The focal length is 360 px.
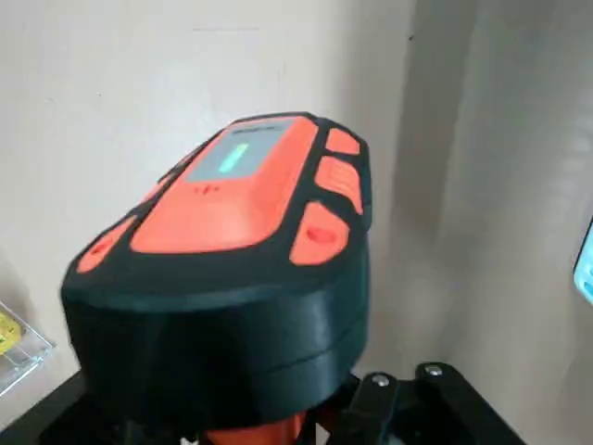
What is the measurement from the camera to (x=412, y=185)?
37.1 centimetres

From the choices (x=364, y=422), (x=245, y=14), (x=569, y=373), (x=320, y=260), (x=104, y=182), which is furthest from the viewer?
(x=569, y=373)

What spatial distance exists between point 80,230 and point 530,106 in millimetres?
493

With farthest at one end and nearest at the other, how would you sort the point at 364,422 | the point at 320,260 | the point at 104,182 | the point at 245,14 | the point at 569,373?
the point at 569,373
the point at 104,182
the point at 245,14
the point at 364,422
the point at 320,260

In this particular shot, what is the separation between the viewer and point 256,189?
79 mm

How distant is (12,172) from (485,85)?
1.630ft

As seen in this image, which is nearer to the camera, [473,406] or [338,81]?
[473,406]

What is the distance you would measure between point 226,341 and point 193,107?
338mm

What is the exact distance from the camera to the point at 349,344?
0.068 metres

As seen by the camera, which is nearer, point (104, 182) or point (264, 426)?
point (264, 426)

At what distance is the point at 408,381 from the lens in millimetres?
108

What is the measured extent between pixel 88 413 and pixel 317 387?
61 mm

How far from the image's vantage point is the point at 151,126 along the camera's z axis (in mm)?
362

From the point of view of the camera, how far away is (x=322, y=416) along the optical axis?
9.9 centimetres

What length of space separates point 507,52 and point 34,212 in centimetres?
51.8

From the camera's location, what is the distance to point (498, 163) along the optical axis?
13.98 inches

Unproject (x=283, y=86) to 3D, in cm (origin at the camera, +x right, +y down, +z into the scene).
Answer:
(-1.4, -13.3, 33.9)

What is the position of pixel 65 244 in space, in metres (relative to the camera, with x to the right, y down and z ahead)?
(-0.279, 0.020, 0.427)

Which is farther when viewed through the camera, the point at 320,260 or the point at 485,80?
the point at 485,80

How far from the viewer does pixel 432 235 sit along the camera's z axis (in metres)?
0.393

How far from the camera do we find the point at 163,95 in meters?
0.349

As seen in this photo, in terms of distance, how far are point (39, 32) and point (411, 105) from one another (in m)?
0.355

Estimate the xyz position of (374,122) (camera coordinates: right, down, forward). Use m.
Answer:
(0.074, -0.101, 0.347)
